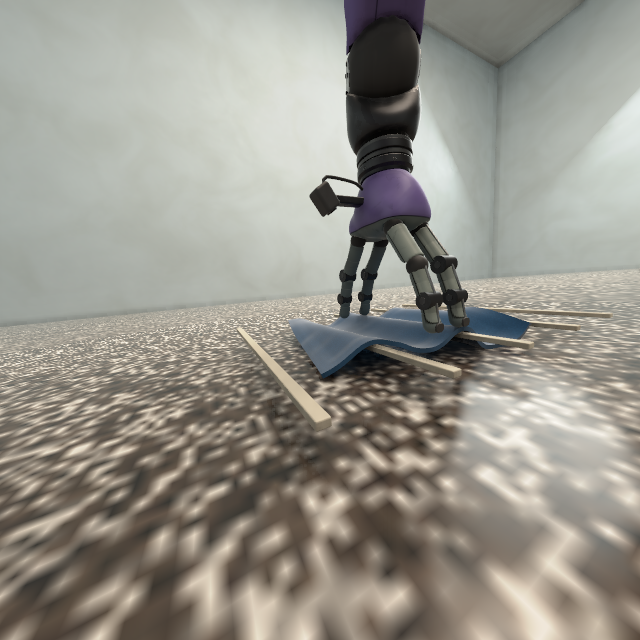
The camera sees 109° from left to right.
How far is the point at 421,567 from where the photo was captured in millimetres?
62

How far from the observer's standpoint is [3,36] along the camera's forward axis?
1150 millimetres

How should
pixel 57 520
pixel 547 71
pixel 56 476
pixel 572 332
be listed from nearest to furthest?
pixel 57 520
pixel 56 476
pixel 572 332
pixel 547 71

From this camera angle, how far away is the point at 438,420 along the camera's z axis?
0.125m

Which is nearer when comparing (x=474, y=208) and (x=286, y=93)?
(x=286, y=93)

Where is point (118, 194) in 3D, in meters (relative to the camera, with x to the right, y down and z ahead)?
(-1.256, -0.782, 1.401)

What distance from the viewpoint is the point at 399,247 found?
8.32 inches

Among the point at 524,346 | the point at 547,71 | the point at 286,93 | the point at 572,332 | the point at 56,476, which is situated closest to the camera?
the point at 56,476

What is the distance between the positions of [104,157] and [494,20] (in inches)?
153.18

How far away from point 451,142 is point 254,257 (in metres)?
2.745

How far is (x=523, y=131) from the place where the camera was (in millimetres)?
2751

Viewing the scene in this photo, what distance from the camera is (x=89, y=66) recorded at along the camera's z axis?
1.293 metres

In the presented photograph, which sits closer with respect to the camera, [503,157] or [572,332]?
[572,332]

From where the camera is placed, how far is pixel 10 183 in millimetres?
1207

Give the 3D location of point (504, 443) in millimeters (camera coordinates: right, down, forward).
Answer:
(85, 57, 104)

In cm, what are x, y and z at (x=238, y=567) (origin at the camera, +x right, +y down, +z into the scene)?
(-2.4, 7.2, 6.5)

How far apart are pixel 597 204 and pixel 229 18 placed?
12.108ft

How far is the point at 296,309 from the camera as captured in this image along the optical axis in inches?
33.41

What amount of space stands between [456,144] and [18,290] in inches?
161.20

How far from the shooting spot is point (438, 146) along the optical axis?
2.560 meters

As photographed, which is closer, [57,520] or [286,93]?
[57,520]

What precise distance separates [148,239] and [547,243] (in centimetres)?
406.7

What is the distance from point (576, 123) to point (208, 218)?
12.575 ft
